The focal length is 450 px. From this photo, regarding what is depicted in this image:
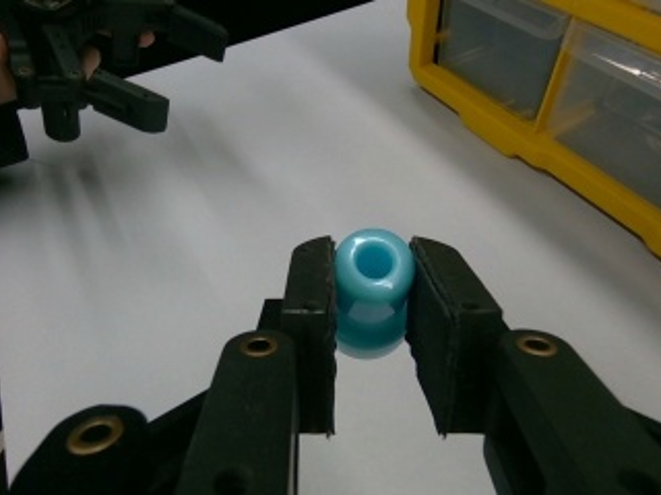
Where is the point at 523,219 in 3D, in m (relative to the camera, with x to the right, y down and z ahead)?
(0.130, -0.019, 0.300)

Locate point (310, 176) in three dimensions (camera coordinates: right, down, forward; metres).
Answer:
(-0.015, -0.054, 0.341)

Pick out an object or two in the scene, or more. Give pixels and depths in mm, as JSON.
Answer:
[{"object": "blue bead", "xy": [372, 279], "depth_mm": 94}]

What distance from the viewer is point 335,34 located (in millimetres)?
484

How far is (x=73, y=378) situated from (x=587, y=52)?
341 millimetres

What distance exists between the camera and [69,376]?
0.248 m

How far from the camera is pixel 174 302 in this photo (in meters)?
0.276

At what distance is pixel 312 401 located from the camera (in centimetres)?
7.8

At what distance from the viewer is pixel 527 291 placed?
26.4 cm

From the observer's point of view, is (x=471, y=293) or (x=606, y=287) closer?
(x=471, y=293)

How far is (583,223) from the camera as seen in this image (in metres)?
0.294

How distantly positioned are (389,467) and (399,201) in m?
0.176

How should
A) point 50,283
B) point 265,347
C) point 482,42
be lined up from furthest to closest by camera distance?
point 482,42 > point 50,283 > point 265,347

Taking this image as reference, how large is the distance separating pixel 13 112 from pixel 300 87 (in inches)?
9.00

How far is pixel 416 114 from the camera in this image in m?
0.382

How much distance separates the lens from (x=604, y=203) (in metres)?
0.286

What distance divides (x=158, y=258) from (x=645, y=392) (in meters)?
0.291

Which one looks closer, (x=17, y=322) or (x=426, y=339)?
(x=426, y=339)
